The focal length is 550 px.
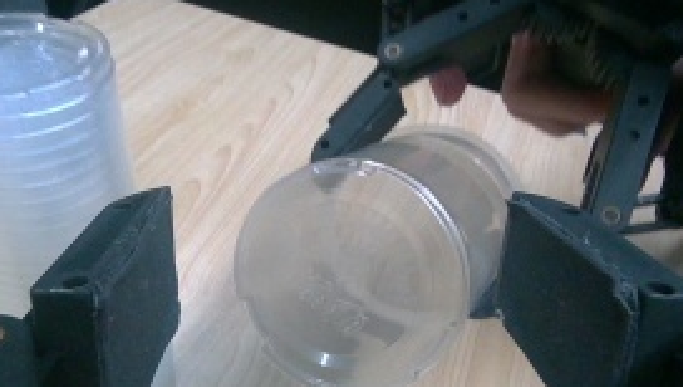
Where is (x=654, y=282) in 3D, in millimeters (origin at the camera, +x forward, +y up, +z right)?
(75, -12, 40)

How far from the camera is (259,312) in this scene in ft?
0.383

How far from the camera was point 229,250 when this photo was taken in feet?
1.115

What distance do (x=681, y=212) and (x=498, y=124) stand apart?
377mm

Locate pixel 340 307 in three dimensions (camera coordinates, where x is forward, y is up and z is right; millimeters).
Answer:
(113, -24, -1)

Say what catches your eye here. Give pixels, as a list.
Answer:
- single clear cup [365, 270]

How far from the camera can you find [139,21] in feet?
1.867

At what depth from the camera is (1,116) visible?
0.122m

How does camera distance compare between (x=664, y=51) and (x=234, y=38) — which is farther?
(x=234, y=38)

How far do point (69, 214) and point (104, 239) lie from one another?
2.92 inches

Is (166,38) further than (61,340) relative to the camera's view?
Yes

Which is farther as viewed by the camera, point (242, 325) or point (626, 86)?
point (242, 325)

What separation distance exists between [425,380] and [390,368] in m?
0.193

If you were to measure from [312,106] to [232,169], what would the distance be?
4.69 inches

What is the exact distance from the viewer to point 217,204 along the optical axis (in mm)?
369

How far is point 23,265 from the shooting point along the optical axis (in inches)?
5.70

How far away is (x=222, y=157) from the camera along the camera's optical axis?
411mm

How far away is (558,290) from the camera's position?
0.287 feet
